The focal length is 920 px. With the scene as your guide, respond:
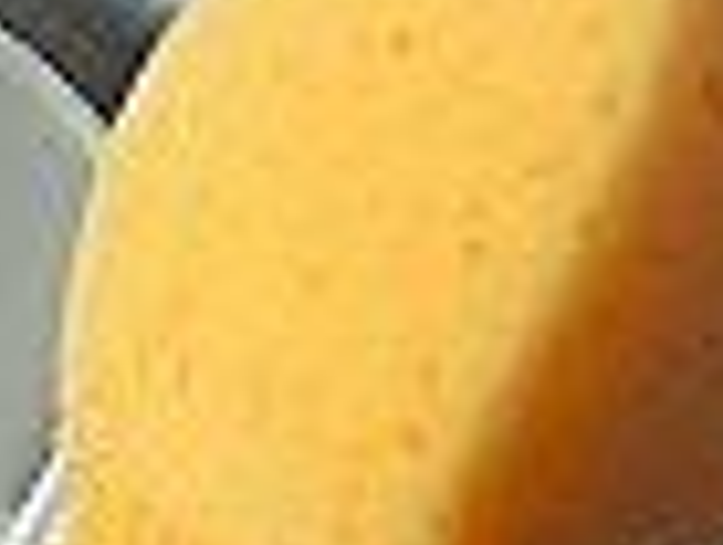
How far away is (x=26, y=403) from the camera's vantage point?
0.507 meters

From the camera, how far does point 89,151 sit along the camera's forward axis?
49.7 cm

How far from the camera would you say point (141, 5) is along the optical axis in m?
0.519

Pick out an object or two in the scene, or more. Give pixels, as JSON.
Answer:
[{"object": "sponge", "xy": [487, 277]}]

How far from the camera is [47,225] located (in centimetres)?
50.1

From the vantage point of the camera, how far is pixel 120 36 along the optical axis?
0.729 meters

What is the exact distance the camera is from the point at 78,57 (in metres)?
0.727
